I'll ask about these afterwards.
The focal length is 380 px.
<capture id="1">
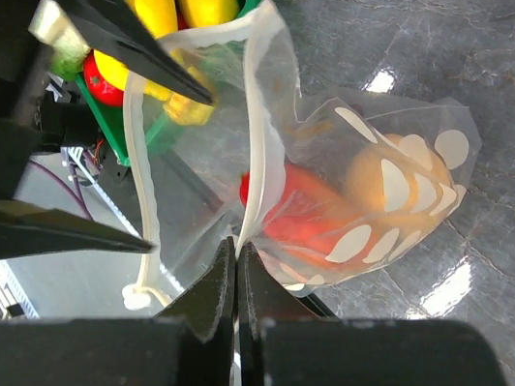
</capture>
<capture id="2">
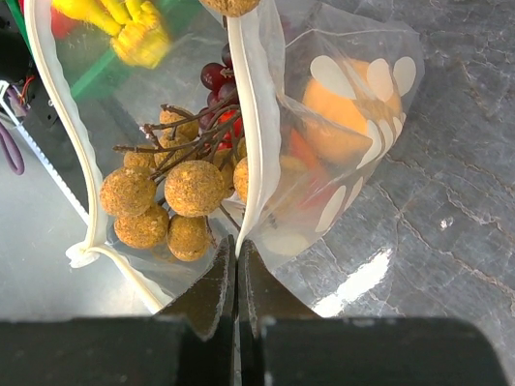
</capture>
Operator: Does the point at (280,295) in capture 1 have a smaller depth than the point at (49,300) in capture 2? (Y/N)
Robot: Y
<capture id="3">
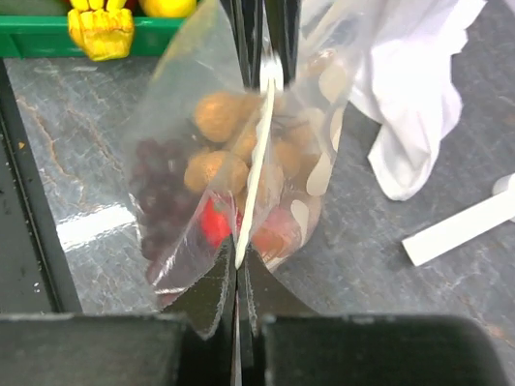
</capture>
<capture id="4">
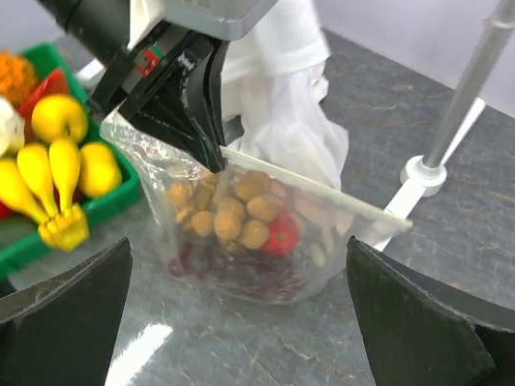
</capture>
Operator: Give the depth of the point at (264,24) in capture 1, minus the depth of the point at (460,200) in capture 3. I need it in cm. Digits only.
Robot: -29.2
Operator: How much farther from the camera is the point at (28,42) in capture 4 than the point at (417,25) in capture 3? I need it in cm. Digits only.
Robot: 38.6
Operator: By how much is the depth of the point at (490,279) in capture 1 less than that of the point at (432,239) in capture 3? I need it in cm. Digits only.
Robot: 9.1
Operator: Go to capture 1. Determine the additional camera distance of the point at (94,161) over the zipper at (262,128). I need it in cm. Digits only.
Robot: 42.3
